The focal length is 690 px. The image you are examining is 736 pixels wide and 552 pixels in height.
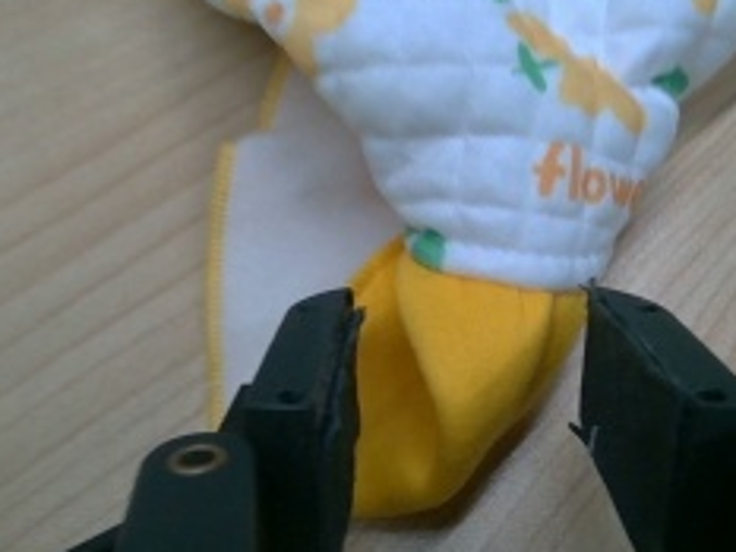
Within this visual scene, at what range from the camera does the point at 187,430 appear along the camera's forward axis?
123 mm

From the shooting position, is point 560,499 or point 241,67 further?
point 241,67

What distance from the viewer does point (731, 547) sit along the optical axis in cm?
7.0

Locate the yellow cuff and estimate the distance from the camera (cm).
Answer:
(450,402), 8.6 cm

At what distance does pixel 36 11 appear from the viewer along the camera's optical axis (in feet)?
0.590

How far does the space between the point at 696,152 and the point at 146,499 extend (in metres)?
0.132

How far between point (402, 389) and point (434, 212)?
0.025 m

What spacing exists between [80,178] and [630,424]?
12.4 centimetres

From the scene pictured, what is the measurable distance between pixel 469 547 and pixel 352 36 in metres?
0.081

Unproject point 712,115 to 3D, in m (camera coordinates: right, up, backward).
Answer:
(0.077, 0.036, -0.151)

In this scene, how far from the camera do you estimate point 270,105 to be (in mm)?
158

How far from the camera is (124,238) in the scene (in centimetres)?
14.4

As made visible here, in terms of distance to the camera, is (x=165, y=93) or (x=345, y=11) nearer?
(x=345, y=11)

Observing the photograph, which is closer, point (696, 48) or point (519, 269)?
point (519, 269)

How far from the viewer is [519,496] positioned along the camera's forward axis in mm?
113

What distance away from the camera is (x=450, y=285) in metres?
0.093

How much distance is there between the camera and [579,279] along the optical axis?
9.6 centimetres

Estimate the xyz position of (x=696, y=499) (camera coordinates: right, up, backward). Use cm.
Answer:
(3.4, -2.3, -6.9)
